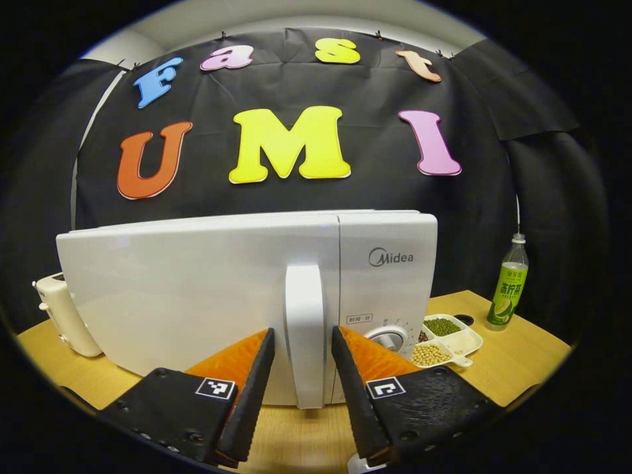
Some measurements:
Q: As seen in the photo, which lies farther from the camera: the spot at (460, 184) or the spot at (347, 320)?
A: spot at (460, 184)
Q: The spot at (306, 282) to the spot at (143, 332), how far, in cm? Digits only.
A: 19
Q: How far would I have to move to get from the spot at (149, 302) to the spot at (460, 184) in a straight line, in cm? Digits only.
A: 84
